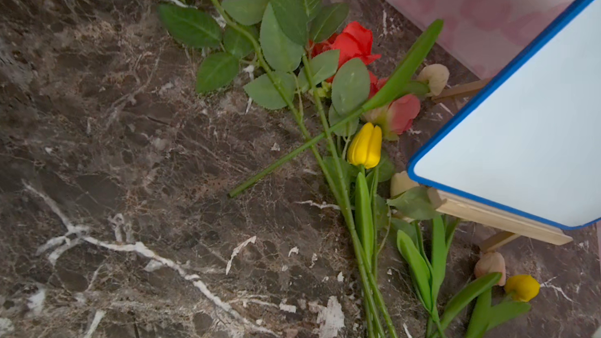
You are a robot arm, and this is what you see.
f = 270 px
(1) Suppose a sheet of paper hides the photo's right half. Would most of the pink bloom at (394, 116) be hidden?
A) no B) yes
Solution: B
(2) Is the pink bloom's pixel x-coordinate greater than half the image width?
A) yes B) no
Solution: A
